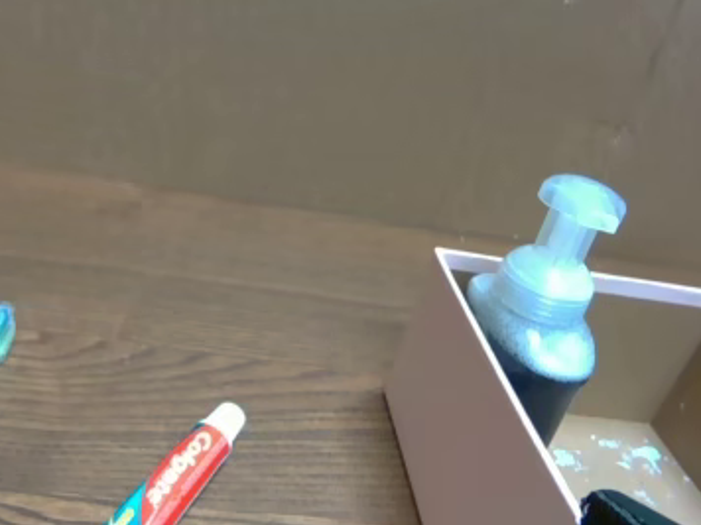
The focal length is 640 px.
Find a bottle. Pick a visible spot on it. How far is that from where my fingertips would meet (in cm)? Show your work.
Where the fingertips would meet: at (264, 513), depth ≈ 9.5 cm
Bottle: at (528, 297), depth ≈ 27.8 cm
Ahead = object depth - fingertip depth = 27.8 - 9.5 = 18.3 cm
Right of the fingertips ≈ 11.3 cm
Down from the fingertips ≈ -2.9 cm
Straight-line distance = sqrt(ahead^2 + right^2 + down^2) = sqrt(18.3^2 + 11.3^2 + (-2.9)^2) = 21.7 cm
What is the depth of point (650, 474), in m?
0.372
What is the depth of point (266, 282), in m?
0.489
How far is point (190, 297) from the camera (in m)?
0.450
